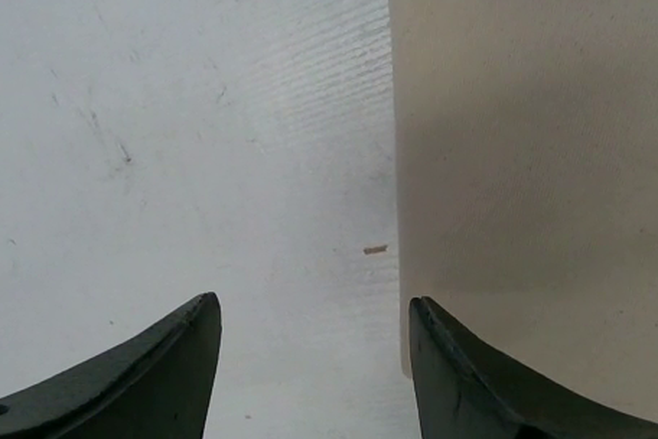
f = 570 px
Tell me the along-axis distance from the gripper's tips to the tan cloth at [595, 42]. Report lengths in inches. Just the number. 3.7
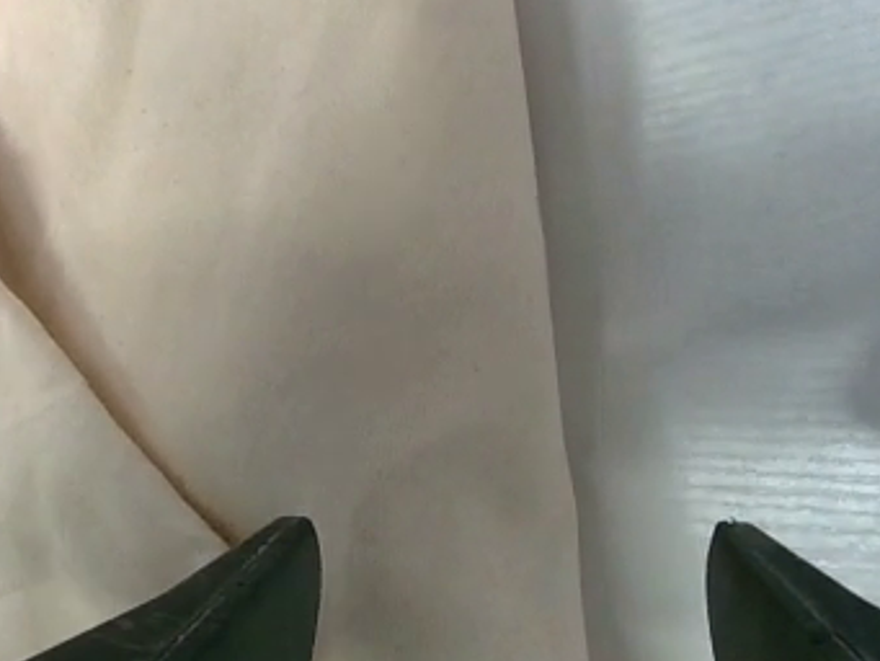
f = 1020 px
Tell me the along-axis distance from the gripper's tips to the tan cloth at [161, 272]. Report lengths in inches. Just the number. 2.1
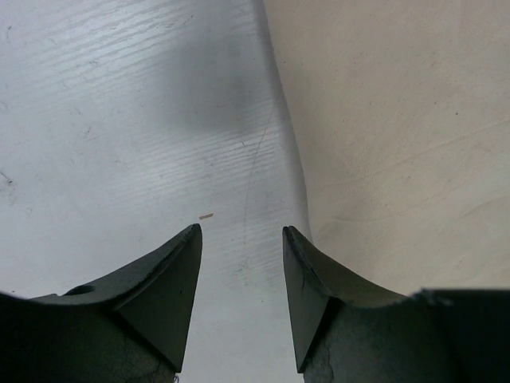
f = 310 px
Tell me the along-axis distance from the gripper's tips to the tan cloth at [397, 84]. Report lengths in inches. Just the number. 3.7
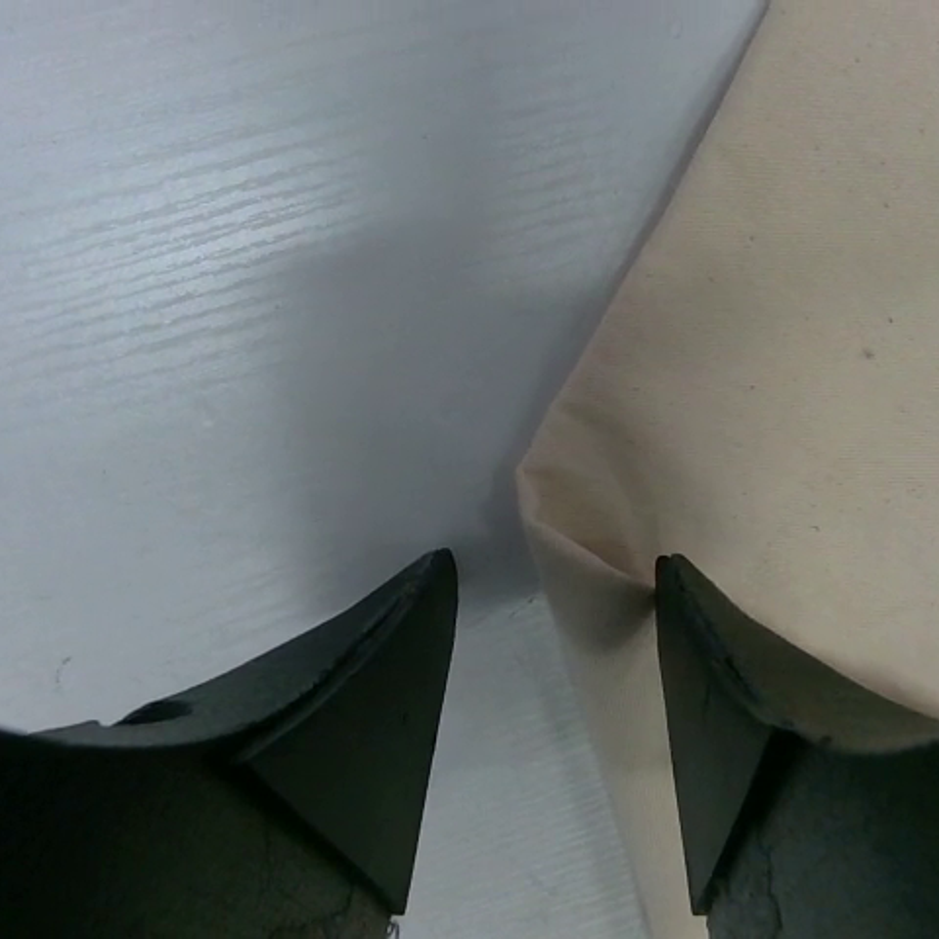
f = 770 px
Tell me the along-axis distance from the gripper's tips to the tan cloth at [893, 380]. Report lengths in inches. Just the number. 1.3
